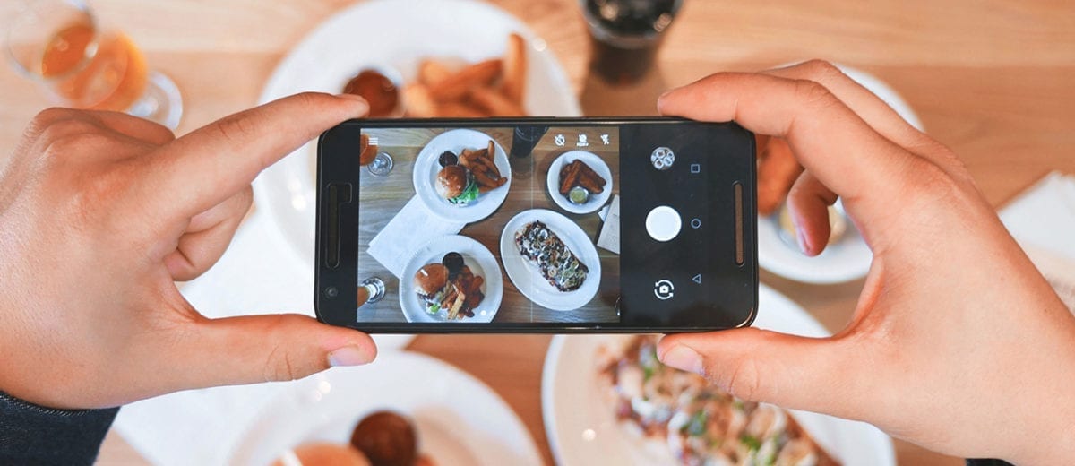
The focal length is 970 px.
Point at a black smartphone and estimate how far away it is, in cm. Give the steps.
Position in the image: (537, 227)
Edges: (317, 224), (756, 224)
Apparent span = 756 - 317 = 439 px
True span ≈ 14.6 cm
Distance = focal length × true span / apparent span = 970 × 14.6 / 439 = 32.3 cm
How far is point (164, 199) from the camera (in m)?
0.30
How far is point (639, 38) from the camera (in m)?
0.41
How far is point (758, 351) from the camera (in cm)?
30.3
